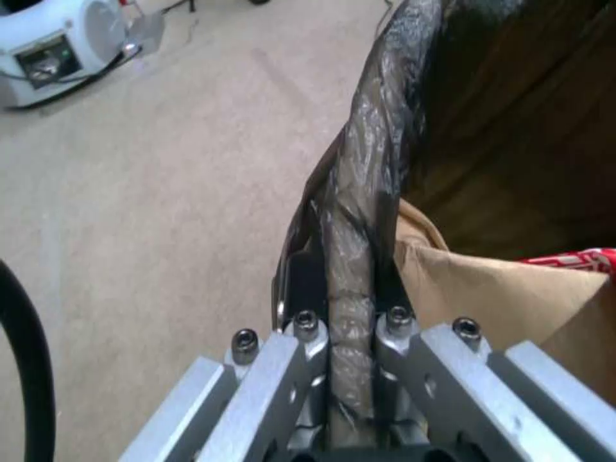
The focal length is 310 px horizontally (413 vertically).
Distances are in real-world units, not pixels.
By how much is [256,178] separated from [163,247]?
260 millimetres

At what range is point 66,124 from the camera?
111.8 cm

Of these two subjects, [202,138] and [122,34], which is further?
[122,34]

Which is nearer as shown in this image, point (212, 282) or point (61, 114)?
point (212, 282)

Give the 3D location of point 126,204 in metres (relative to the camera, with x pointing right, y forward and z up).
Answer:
(-0.492, 0.845, 0.057)

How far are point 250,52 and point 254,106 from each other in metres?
0.30

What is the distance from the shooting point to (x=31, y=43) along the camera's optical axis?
1117 millimetres

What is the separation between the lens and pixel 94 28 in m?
1.23

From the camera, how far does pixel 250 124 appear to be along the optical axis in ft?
3.17

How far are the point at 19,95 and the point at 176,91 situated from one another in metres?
0.60

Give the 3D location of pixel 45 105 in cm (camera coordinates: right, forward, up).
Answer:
(-102.8, 121.7, 37.2)

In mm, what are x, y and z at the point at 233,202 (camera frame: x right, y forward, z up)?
(-188, 798, 57)

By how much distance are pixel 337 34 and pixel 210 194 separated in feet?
2.34

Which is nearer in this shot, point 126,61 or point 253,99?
point 253,99

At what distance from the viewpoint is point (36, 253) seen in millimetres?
791

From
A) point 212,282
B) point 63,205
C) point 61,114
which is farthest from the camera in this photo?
point 61,114

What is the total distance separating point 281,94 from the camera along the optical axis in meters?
1.03

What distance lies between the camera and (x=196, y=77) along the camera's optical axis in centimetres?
117.2

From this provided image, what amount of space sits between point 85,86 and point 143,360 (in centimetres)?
107.8

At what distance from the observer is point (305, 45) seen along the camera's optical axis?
1.18 meters

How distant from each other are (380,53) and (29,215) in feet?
3.61

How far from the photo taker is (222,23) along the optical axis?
139.5 centimetres

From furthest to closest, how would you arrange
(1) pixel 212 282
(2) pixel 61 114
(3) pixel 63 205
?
(2) pixel 61 114
(3) pixel 63 205
(1) pixel 212 282
